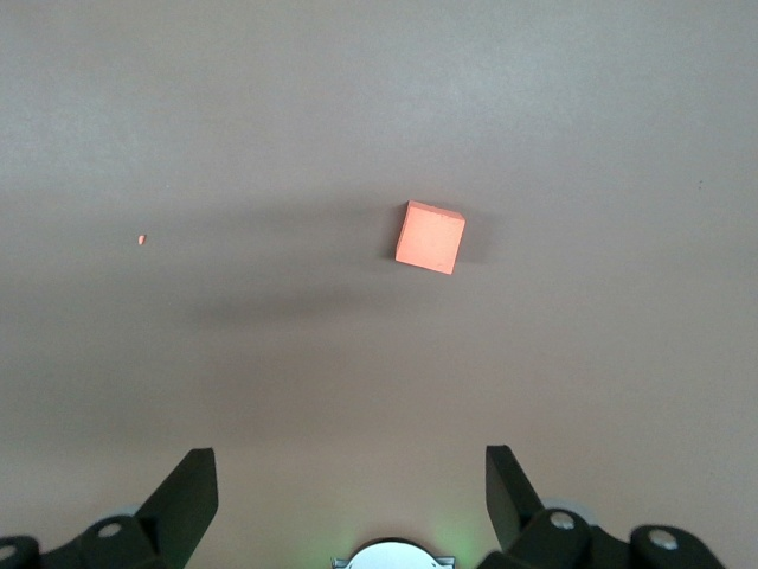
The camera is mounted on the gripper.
Would a rightward swipe starting at the tiny orange crumb at [140, 241], as seen by the camera, head toward the orange block at [429, 237]? Answer: Yes
In photo terms, if a rope tied to the tiny orange crumb at [140, 241] is pulled rightwards, does the tiny orange crumb at [140, 241] move toward the centre or away from the centre? Answer: Toward the centre
